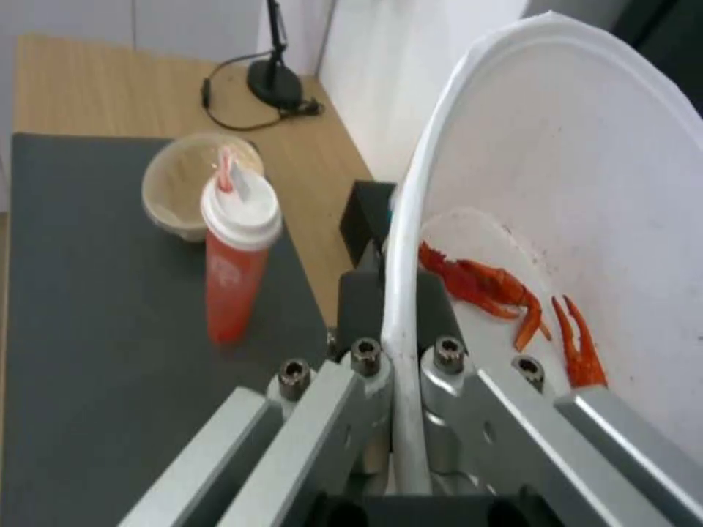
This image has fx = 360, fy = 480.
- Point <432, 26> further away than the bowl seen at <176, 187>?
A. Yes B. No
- A
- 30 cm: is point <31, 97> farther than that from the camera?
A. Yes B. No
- A
